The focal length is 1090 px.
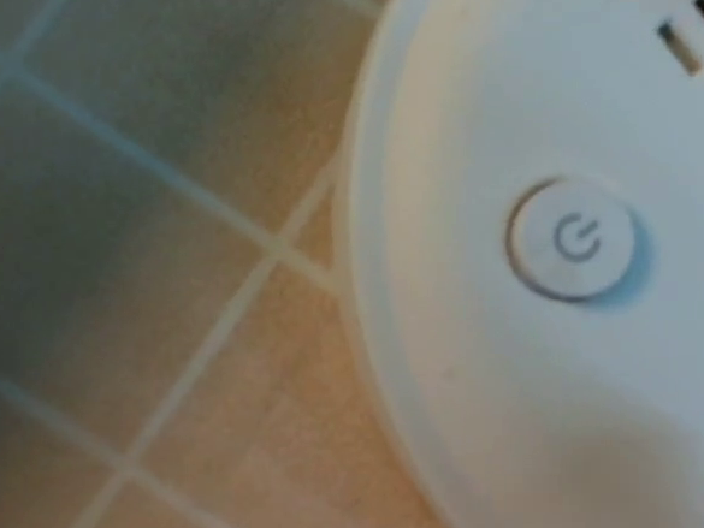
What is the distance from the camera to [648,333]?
13.7 cm

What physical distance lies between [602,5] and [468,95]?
21 millimetres

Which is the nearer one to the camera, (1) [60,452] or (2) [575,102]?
(2) [575,102]

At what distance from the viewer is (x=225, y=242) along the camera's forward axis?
162 mm

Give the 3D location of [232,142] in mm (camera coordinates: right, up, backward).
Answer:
(-18, 18, -163)

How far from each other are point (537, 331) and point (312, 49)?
58mm

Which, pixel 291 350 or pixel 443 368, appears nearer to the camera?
pixel 443 368

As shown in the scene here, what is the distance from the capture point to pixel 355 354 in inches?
6.12

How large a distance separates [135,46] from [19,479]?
0.065 meters

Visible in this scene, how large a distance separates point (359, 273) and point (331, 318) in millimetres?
27

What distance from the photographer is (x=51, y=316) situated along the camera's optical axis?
15.9 centimetres

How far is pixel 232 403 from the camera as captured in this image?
16.1cm

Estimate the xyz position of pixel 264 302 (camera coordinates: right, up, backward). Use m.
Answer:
(-0.013, -0.006, -0.162)

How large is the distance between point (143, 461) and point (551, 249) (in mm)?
67

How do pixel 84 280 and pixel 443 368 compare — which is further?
pixel 84 280

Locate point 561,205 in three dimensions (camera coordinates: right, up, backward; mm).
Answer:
(26, 7, -135)

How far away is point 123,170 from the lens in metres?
0.161

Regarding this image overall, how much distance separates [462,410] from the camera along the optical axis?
0.136m

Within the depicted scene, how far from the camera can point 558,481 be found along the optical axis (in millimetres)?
136

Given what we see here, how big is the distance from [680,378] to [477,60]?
4.8 centimetres

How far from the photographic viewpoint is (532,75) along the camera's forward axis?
5.42 inches
